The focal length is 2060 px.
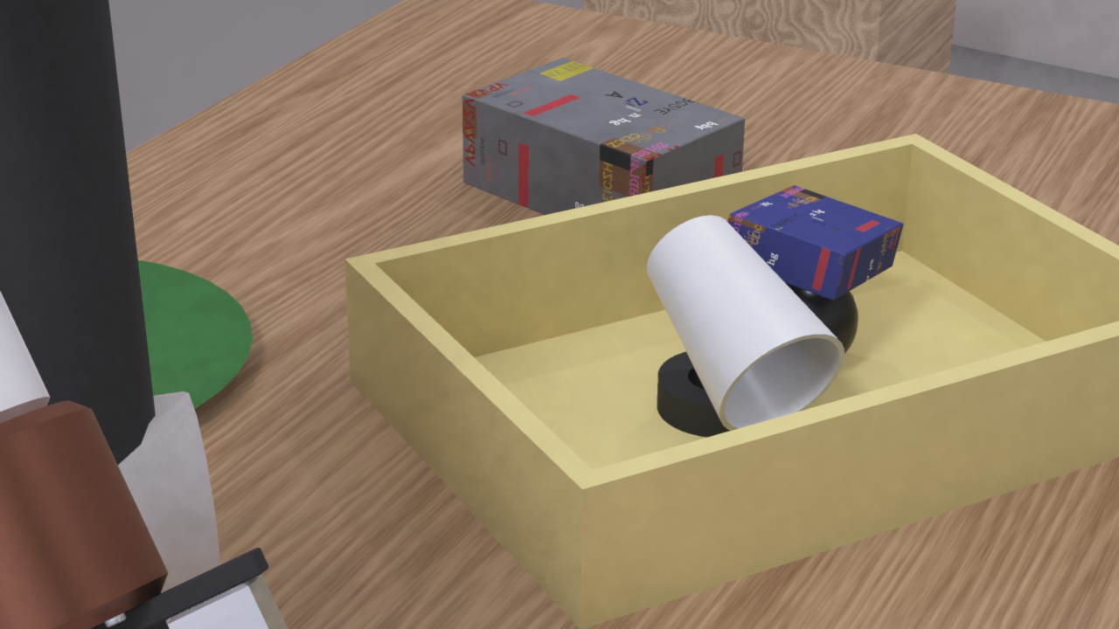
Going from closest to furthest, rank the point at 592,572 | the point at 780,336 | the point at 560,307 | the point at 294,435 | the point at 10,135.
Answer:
the point at 10,135, the point at 592,572, the point at 780,336, the point at 294,435, the point at 560,307

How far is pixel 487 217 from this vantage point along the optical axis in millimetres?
1329

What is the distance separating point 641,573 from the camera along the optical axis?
0.94m

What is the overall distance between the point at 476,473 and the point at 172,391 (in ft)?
0.65

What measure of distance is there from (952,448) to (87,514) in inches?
23.78

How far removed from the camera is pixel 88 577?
478 mm

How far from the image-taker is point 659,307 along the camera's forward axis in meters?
1.21

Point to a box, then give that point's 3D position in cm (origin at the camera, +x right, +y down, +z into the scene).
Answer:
[818,240], at (13.7, -3.9, 109.1)

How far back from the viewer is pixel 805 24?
269.5cm

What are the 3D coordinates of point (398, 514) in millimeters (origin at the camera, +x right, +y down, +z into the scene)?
(-80, 99, 1016)

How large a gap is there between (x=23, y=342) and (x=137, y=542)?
0.06m

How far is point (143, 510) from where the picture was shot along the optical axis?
2.623 feet

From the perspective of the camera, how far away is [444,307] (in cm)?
113.1

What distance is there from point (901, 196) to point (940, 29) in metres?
1.71

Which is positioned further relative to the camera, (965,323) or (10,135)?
(965,323)

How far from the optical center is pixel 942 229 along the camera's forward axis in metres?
1.24

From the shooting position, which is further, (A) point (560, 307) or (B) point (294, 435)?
(A) point (560, 307)

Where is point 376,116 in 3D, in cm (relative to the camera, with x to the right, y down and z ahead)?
(-13.2, -14.2, 148.1)
